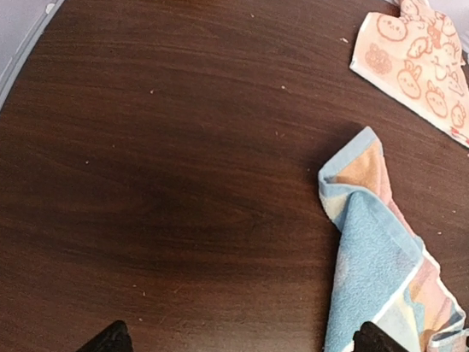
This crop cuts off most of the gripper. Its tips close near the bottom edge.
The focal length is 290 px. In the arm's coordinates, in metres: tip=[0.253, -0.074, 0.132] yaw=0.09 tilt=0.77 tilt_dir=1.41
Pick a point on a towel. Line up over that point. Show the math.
Towel: pixel (388, 284)
Going straight down, the gripper lands at: (204, 309)
Offset right in the image ≈ 0.150 m
Offset up in the image ≈ 0.016 m
Image right, in the arm's axes = (cos(yaw), sin(yaw)) = (cos(0.09), sin(0.09)) = (0.996, 0.090)
Image up, in the arm's axes = (-sin(yaw), cos(yaw)) = (-0.090, 0.996)
Move = offset right × image right + offset up × image up = 0.150 × (0.996, 0.090) + 0.016 × (-0.090, 0.996) = (0.148, 0.029) m
Target = tip + move = (0.253, -0.074) + (0.148, 0.029) = (0.401, -0.045) m
Distance to move = √(0.148² + 0.029²) = 0.151 m
Lined up to begin with (within 0.02 m)? 0.151 ≥ 0.02, so no
